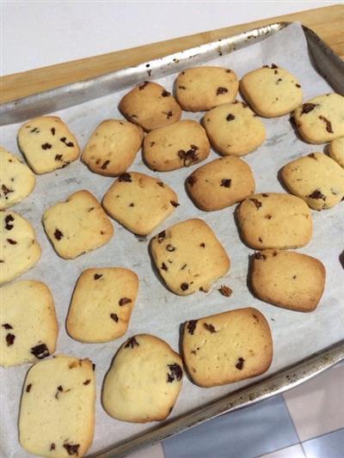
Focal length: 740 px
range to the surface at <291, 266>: 47.9 centimetres.
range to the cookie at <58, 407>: 44.3 centimetres.
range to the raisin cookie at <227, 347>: 45.4 centimetres.
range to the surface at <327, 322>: 46.4 centimetres.
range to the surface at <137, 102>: 54.9 centimetres.
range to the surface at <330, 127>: 53.1 centimetres.
